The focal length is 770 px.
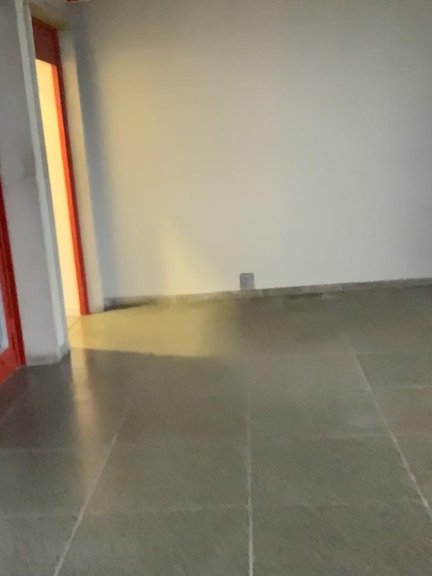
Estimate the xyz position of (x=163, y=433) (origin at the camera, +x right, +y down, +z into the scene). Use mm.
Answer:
(-267, 740, 3869)

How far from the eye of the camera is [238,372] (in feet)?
15.6

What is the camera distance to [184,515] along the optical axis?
3005 millimetres

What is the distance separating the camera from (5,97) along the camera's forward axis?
499 cm

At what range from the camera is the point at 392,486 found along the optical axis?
3.12m

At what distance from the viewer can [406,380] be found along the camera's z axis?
4403 mm

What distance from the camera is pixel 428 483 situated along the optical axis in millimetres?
3127

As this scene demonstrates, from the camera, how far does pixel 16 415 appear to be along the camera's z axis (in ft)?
13.9

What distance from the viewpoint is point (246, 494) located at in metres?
3.16

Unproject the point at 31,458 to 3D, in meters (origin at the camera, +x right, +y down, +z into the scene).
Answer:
(-0.89, 0.82, 3.65)

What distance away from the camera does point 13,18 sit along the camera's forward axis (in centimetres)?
504
